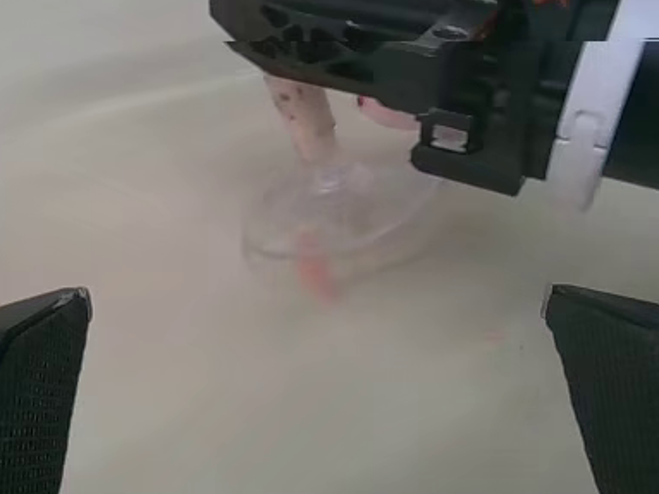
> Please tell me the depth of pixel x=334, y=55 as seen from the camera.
0.17 m, roughly.
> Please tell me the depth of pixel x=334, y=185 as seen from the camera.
0.25 m, roughly.
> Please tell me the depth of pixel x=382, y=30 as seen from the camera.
0.16 m, roughly.
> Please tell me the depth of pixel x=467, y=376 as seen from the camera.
0.20 m, roughly.
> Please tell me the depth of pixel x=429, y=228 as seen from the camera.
0.24 m, roughly.
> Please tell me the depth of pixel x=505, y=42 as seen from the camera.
0.15 m, roughly.
